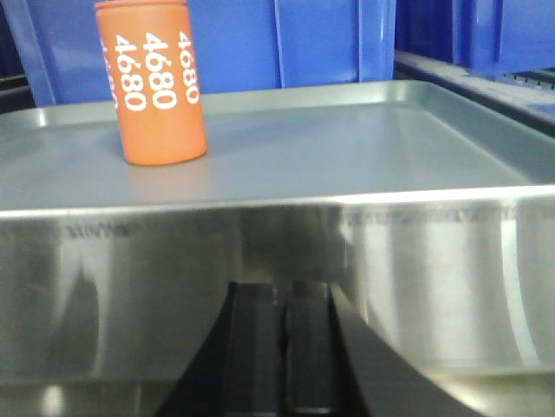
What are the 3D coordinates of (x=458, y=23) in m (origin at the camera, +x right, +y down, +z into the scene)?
(0.198, -0.187, 0.475)

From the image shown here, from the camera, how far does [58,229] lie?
0.550ft

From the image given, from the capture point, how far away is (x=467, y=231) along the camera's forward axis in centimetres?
16.1

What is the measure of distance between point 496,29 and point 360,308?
1.302 feet

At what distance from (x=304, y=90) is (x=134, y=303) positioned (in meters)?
0.250

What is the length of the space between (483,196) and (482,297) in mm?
39

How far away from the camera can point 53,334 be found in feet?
0.605

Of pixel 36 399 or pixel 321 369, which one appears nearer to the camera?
pixel 321 369

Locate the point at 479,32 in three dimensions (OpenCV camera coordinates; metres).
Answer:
(0.212, -0.169, 0.453)

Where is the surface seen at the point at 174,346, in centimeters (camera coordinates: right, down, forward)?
(-4.5, 6.7, 18.9)

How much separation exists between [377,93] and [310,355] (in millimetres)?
309

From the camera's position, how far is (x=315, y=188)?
213 millimetres

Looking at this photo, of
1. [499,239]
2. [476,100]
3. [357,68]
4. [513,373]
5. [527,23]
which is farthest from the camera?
[527,23]

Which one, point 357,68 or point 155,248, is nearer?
point 155,248

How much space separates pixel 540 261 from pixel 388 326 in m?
0.064

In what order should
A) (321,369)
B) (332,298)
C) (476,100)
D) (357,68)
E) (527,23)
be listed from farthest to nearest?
1. (527,23)
2. (357,68)
3. (476,100)
4. (332,298)
5. (321,369)

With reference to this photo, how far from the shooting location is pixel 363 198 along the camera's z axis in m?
0.168

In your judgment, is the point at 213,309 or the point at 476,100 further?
the point at 476,100

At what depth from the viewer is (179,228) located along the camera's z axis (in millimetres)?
171

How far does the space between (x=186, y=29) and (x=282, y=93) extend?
157mm

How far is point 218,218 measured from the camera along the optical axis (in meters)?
0.171

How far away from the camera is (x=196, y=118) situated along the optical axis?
0.237m

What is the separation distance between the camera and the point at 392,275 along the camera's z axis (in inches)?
6.68
